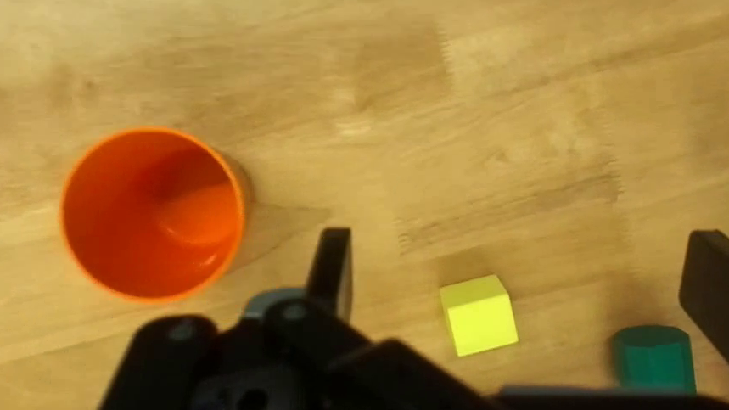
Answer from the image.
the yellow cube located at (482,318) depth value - 33.2 cm
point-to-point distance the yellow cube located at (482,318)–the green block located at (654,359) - 9.4 cm
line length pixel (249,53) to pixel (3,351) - 21.5 cm
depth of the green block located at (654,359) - 32.7 cm
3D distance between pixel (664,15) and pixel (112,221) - 31.9 cm
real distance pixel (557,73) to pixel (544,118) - 2.7 cm
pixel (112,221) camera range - 30.8 cm
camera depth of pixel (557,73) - 35.0 cm
